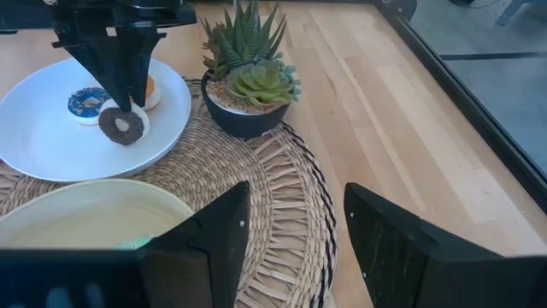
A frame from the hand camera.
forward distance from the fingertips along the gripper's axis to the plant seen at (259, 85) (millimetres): 196
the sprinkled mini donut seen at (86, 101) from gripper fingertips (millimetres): 316
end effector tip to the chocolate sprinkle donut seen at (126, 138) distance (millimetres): 256
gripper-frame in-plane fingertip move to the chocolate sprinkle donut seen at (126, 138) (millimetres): left by 170, down by 33
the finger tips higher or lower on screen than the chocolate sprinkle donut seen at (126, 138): lower
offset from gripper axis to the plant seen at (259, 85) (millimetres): left by 26, up by 21
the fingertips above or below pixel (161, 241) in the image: above
